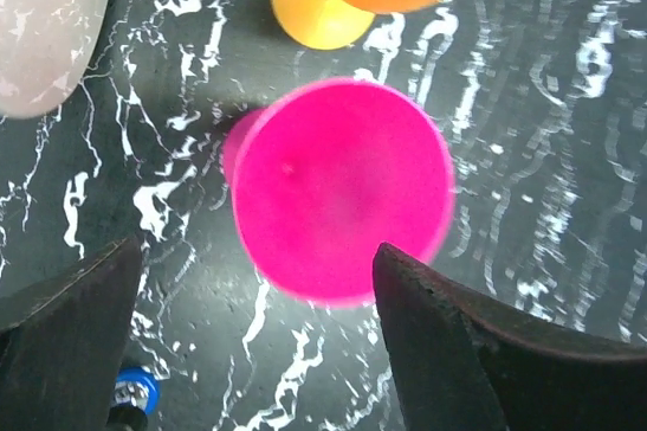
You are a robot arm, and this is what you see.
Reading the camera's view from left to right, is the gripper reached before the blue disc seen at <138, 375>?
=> No
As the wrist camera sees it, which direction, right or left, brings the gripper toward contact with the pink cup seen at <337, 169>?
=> Right
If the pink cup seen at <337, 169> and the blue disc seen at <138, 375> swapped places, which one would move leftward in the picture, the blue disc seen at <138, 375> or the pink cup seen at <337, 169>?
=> The pink cup
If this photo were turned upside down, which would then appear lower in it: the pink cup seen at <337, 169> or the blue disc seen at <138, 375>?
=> The pink cup
